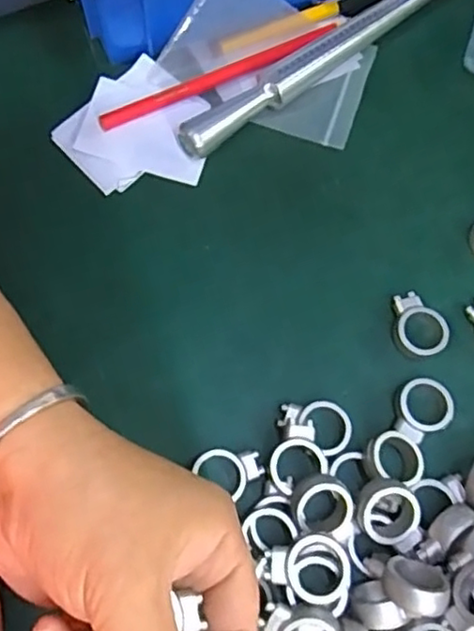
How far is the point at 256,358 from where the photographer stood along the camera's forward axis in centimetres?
32.0

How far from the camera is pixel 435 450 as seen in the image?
0.31 metres

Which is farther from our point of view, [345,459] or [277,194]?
[277,194]

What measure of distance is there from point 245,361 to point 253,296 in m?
0.04

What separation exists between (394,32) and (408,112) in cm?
5.7

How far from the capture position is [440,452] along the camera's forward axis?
307 mm

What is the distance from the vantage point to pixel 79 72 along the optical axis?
36.5 cm

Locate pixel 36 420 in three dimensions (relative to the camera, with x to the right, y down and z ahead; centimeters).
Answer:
(-6.7, 3.5, 20.9)

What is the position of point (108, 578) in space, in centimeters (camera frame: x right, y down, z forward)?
(-3.8, 7.6, 18.7)

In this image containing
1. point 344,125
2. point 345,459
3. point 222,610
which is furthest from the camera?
point 344,125

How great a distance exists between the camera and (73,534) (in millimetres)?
190

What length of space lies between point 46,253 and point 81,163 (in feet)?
0.18

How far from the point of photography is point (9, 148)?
35.3cm

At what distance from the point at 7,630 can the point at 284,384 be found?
0.16 m

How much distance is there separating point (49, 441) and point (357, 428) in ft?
0.53

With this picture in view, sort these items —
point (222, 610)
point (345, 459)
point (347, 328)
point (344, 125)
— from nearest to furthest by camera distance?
1. point (222, 610)
2. point (345, 459)
3. point (347, 328)
4. point (344, 125)

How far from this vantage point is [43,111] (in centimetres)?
36.0

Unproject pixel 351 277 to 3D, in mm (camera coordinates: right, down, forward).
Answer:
(61, -20, 335)

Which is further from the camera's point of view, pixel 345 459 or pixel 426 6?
pixel 426 6

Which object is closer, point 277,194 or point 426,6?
point 277,194

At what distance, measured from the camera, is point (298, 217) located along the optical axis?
342 mm

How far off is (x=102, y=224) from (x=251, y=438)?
142 millimetres

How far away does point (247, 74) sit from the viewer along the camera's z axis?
366 mm
